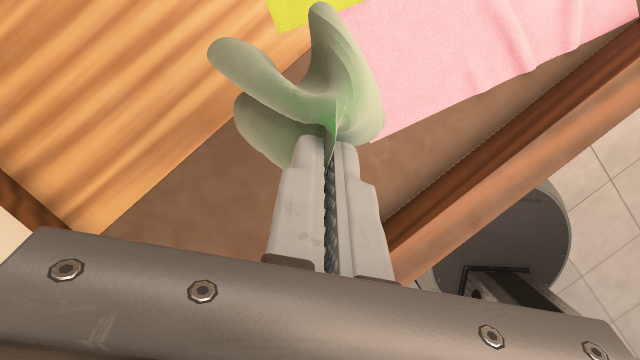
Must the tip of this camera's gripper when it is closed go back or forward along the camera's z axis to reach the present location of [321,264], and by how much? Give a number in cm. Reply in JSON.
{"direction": "back", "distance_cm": 6.5}

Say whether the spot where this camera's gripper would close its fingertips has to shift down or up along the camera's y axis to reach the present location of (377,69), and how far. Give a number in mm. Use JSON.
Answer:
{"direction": "up", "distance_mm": 152}

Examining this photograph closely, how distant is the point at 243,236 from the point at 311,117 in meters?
0.46

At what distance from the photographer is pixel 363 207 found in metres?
0.11

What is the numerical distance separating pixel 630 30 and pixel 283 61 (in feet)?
1.67

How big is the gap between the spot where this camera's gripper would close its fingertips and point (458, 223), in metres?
0.40

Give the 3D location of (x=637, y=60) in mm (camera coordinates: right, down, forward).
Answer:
(408, -153, 461)

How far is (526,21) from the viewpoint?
1.712 ft

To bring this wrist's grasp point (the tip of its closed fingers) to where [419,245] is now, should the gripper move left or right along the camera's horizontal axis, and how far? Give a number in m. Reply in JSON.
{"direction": "right", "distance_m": 0.138}

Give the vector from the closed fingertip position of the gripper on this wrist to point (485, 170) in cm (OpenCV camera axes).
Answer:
(22.9, -0.4, 34.7)

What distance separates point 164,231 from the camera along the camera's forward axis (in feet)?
1.83

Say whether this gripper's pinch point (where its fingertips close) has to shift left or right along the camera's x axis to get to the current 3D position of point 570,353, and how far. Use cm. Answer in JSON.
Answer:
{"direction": "right", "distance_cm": 4.4}

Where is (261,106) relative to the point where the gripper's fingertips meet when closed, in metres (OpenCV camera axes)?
(-0.042, -0.043, 0.100)

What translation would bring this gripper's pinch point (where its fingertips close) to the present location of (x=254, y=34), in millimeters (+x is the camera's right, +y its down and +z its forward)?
(-92, -193, 345)

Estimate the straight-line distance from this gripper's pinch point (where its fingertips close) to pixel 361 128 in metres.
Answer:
0.04

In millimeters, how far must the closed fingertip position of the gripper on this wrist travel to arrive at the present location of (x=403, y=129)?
421

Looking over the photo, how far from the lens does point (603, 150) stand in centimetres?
137.3

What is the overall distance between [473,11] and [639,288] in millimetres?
1717

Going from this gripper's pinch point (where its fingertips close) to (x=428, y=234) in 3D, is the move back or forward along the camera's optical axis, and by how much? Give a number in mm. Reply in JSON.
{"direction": "forward", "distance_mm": 347}

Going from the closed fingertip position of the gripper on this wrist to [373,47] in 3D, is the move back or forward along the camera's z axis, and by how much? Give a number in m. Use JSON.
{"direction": "forward", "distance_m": 0.361}
